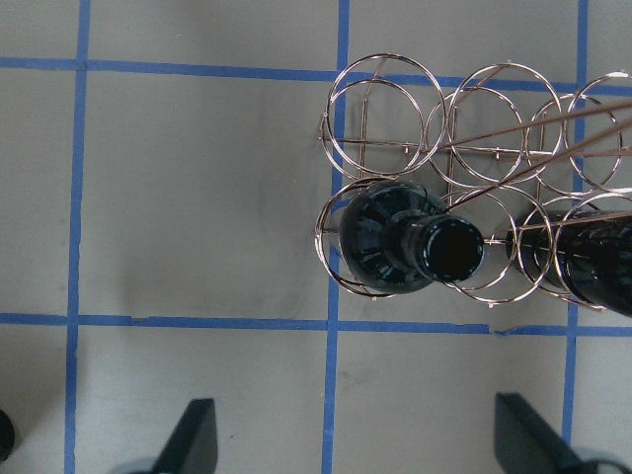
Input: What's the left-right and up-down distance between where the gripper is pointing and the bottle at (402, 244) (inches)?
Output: 1.1 to the right, 1.9 up
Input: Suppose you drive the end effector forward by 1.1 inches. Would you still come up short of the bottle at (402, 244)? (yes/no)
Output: Yes.
